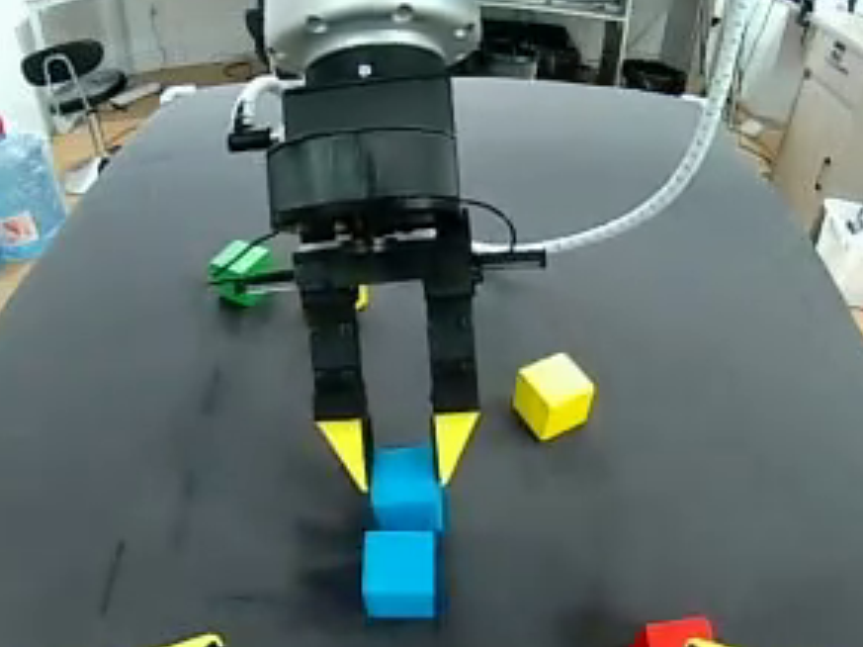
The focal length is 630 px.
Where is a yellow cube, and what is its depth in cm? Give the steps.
Position in the image: (550, 390)
Edge pixels: (519, 412), (588, 377)
Apparent span = √((588 - 519)² + (412 - 377)²) = 77 px
True span ≈ 4.1 cm
Depth = focal length × true span / apparent span = 630 × 4.1 / 77 = 33.5 cm
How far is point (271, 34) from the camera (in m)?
0.220
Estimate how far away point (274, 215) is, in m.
0.201
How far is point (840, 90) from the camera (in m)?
1.468
